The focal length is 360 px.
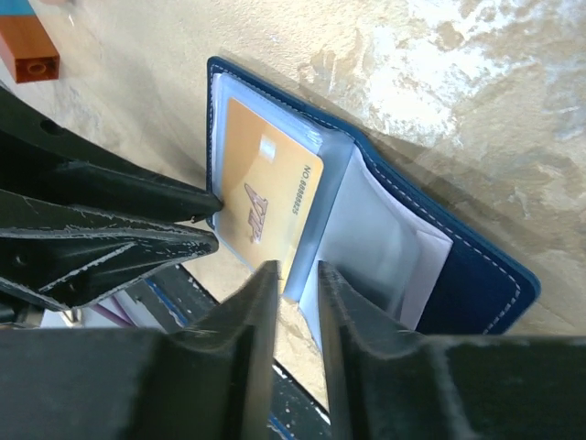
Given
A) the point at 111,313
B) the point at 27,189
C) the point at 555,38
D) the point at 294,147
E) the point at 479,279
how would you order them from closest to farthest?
the point at 555,38 < the point at 479,279 < the point at 294,147 < the point at 27,189 < the point at 111,313

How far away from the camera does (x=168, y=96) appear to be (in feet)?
0.682

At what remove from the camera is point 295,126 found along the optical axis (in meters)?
0.133

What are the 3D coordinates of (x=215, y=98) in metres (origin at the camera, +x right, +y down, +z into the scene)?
(-0.038, -0.057, 0.162)

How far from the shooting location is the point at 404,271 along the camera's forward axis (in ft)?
0.411

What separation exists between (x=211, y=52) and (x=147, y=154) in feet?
0.372

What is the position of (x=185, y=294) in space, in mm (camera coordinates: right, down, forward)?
(-97, 58, 303)

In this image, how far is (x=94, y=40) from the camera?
241mm

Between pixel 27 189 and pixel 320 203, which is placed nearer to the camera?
pixel 320 203

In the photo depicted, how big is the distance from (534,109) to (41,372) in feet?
0.372

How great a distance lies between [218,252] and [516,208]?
18.0cm

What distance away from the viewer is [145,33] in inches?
7.83

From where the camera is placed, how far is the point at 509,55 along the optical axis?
9.3cm

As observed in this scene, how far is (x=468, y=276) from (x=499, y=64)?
2.41 inches

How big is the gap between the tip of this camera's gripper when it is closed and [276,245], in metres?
0.022

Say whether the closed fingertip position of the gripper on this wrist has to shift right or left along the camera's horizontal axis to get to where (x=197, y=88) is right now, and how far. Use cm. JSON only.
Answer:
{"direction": "left", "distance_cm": 5.2}

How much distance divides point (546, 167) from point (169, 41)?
18.1cm

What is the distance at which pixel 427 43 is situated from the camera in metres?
0.105

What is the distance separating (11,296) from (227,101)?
0.131 meters

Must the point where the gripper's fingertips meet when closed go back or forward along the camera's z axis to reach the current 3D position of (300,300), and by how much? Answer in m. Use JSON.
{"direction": "forward", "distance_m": 0.034}

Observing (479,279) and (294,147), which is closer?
(479,279)

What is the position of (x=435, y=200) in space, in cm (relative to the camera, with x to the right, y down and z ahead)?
(4.6, -0.9, 12.2)

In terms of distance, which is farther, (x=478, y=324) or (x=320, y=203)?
(x=320, y=203)

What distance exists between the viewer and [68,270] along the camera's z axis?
16.2 centimetres

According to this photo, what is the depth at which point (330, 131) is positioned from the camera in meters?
0.130

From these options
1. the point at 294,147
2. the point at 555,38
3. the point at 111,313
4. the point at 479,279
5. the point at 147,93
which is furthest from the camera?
the point at 111,313

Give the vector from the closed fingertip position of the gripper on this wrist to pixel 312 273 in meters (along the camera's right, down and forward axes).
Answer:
(0.007, 0.004, 0.017)
